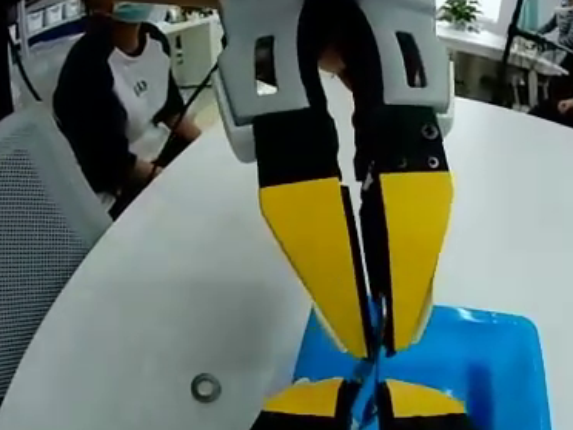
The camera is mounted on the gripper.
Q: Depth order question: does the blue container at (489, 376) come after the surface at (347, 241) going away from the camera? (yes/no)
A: Yes
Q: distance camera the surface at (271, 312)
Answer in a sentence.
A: The camera is 21.7cm from the surface at (271, 312).
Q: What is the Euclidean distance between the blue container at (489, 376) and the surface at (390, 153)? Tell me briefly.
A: approx 16.0cm
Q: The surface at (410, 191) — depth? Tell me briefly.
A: Depth: 7.9cm.
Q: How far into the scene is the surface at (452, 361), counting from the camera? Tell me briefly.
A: 16.3cm from the camera.
